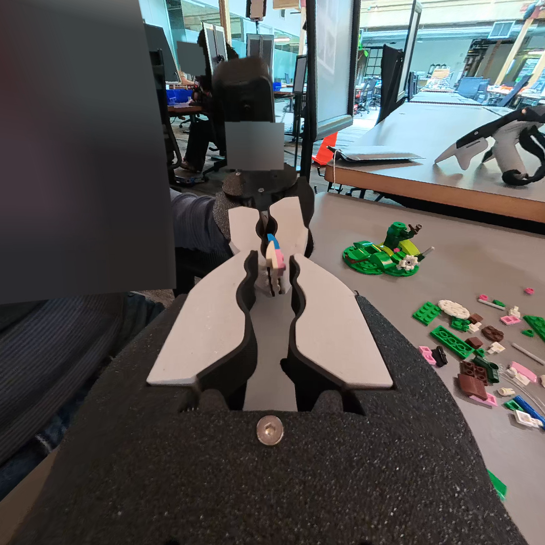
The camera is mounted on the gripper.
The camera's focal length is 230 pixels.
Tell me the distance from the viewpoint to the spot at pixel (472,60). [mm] 4507 mm
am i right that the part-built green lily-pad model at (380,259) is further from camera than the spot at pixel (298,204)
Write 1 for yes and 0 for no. 1
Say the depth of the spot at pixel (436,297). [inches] 10.5 in
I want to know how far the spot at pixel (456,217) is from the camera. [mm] 422 mm
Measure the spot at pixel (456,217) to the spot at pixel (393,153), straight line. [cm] 19.4 cm
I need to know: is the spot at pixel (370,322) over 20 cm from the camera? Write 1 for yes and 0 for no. 0
